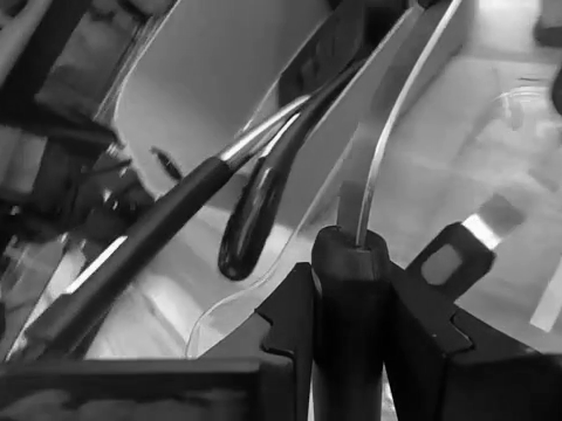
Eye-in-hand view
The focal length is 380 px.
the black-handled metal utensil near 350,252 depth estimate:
8.4 centimeters
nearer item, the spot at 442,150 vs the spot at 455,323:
The spot at 455,323
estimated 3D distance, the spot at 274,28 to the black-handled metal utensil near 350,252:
33.3 centimeters
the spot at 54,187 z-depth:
37.9 centimeters
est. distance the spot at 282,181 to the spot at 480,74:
16.6 centimeters
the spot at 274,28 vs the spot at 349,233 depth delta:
27.3 centimeters
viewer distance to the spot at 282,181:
21.8 centimeters
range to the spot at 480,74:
25.6 centimeters
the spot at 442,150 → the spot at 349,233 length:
19.9 centimeters
